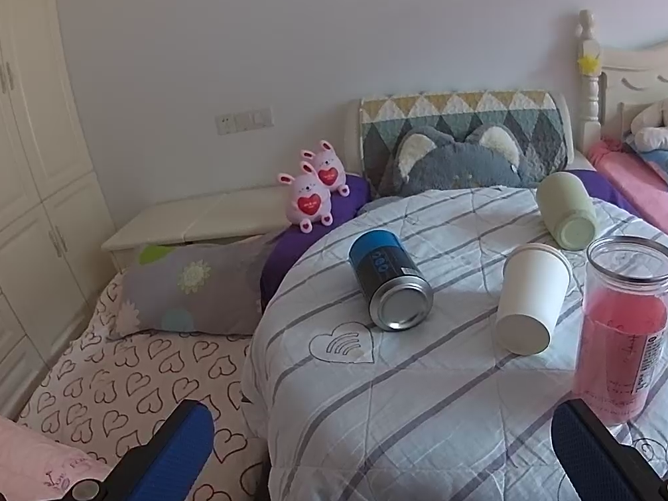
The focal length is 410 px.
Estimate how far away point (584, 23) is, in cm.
104.4
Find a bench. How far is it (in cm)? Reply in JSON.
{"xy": [456, 413], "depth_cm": 30.9}
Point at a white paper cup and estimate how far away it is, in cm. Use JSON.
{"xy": [532, 298], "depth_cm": 33.7}
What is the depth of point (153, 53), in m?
1.317
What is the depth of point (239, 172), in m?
1.591
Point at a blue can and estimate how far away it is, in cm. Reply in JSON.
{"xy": [389, 280], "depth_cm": 37.8}
